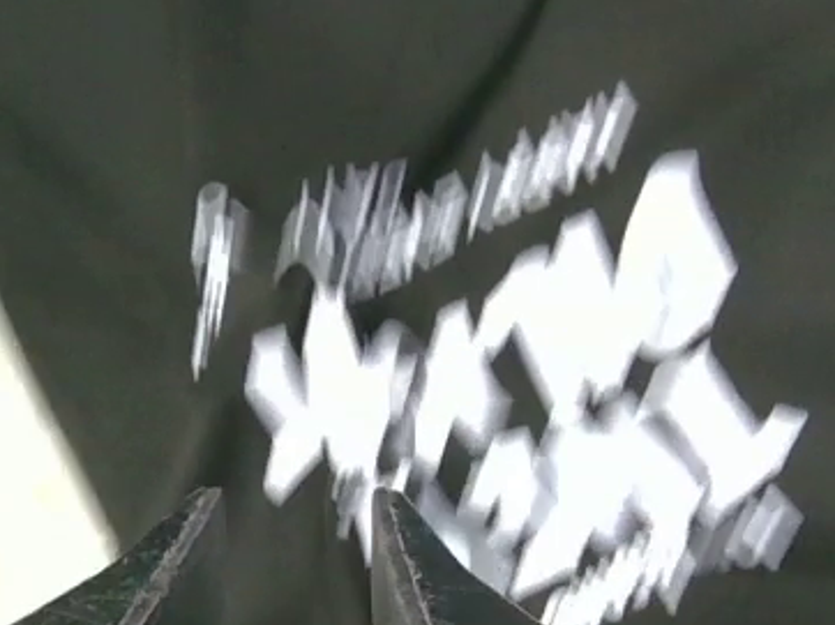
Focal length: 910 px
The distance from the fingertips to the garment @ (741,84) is 9.2 inches.
